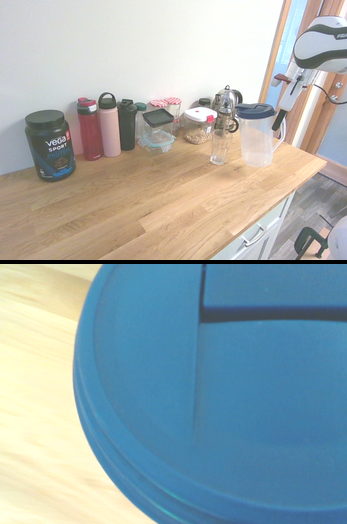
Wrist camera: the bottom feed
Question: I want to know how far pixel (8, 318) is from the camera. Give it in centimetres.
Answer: 41.9

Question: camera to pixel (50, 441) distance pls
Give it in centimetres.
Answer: 38.9

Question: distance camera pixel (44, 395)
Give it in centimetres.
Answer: 39.9

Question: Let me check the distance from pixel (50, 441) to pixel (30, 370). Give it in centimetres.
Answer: 8.3

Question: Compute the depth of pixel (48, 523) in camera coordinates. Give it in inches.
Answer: 14.8

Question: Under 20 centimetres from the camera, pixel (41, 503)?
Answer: Nope

